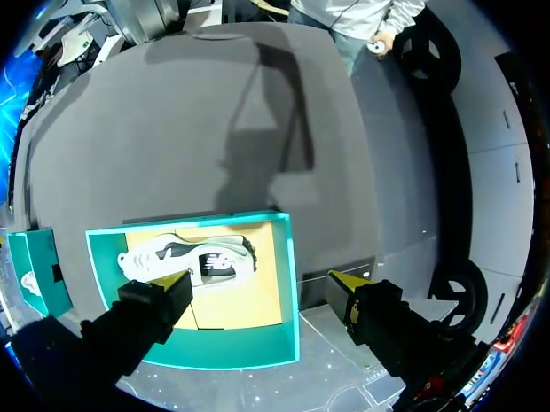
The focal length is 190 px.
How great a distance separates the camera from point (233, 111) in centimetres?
38.9

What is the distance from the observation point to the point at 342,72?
437 millimetres

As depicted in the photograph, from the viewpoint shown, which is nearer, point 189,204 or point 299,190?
point 189,204

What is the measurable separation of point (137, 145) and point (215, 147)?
0.21 metres

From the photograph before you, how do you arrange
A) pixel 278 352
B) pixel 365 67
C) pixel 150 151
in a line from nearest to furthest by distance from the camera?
pixel 278 352, pixel 150 151, pixel 365 67

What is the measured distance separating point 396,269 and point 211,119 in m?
1.74

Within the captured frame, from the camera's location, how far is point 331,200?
16.80 inches

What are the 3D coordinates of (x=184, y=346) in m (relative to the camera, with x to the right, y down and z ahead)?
(-0.202, 0.320, 0.298)

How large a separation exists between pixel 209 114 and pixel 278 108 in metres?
0.16

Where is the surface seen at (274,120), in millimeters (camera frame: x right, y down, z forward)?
(0, -197, 404)

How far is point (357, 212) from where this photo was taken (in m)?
0.44

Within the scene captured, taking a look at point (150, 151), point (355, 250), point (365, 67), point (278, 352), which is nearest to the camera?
point (278, 352)

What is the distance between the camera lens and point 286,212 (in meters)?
0.41

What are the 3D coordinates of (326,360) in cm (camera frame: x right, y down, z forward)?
(17.1, 49.0, 43.0)

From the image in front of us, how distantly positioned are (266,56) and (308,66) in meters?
0.12

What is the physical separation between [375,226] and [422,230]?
1518mm

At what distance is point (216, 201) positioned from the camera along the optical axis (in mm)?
385

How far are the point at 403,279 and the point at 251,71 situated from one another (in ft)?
6.21

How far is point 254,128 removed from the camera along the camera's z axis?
39.7 cm

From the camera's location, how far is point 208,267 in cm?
33.4

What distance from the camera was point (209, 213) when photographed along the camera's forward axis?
382 mm

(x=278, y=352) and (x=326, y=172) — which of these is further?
(x=326, y=172)

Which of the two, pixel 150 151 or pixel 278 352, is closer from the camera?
pixel 278 352
